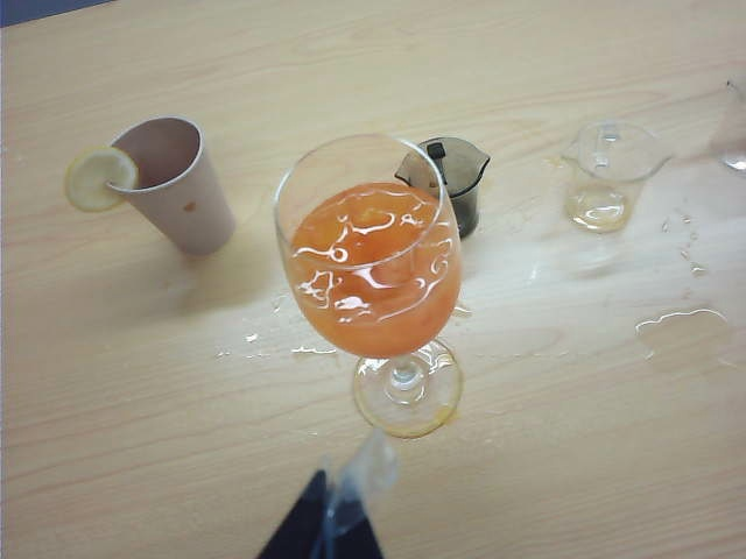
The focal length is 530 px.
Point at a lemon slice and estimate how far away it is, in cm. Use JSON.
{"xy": [101, 165], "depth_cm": 36.3}
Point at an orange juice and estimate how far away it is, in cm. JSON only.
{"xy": [374, 264], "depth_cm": 19.5}
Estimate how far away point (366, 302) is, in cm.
20.4
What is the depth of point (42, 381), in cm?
40.6
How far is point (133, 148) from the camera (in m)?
0.40
